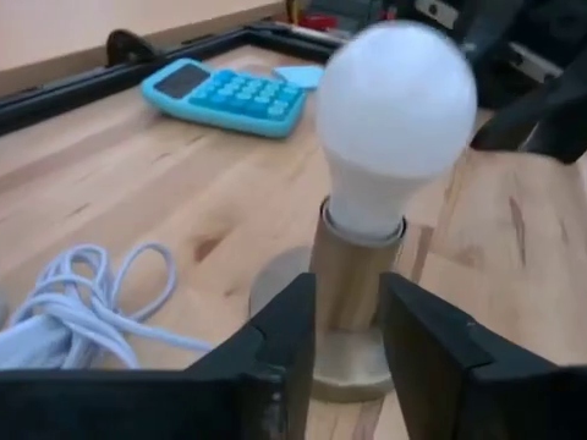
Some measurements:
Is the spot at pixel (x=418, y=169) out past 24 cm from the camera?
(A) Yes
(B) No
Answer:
B
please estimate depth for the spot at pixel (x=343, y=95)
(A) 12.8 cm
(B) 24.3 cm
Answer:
A
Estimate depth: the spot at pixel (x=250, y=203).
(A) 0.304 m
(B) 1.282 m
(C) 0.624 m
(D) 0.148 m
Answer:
A
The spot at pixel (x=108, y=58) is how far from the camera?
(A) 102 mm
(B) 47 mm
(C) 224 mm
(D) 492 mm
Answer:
D
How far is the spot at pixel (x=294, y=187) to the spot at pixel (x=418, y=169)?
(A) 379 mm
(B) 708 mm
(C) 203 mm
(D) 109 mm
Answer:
C
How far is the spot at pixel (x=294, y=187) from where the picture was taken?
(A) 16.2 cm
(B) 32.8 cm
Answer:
B
